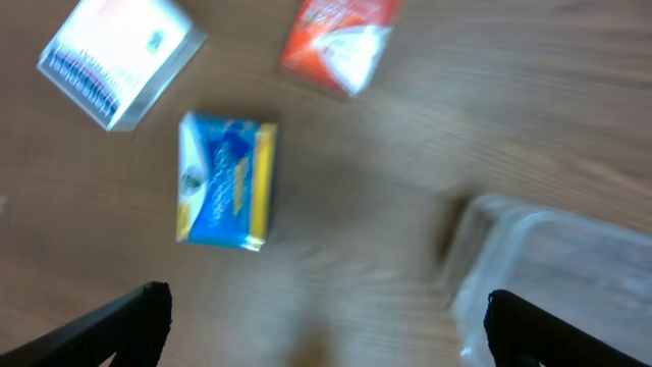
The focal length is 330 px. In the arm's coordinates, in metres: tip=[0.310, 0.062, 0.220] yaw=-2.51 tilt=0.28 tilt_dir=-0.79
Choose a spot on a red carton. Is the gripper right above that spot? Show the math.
Red carton: pixel (342, 27)
Where the gripper would land: (336, 177)
Error right in the image ~ 0.004 m
Error up in the image ~ 0.127 m
Image right, in the arm's axes = (cos(yaw), sin(yaw)) = (cos(-2.51), sin(-2.51)) = (-0.807, -0.590)
Image up, in the arm's axes = (-sin(yaw), cos(yaw)) = (0.590, -0.807)
Move = error right * image right + error up * image up = 0.004 * (-0.807, -0.590) + 0.127 * (0.590, -0.807) = (0.072, -0.105) m
Goal = tip + move = (0.310, 0.062) + (0.072, -0.105) = (0.382, -0.043) m
Length of the move = sqrt(0.072**2 + (-0.105)**2) = 0.127 m
Lined up (within 0.02 m)? 0.127 >= 0.02, so no
